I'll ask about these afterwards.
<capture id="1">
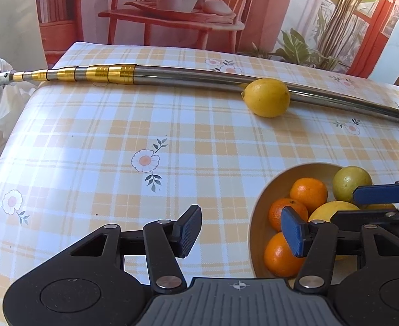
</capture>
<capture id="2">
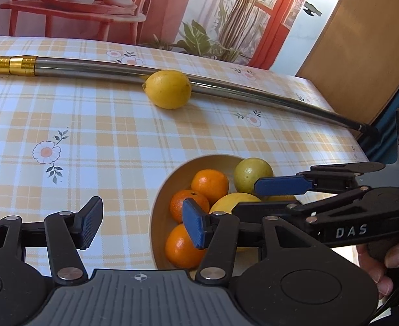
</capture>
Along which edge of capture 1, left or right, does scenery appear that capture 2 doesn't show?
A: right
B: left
B
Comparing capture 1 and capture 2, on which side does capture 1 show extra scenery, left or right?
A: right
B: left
B
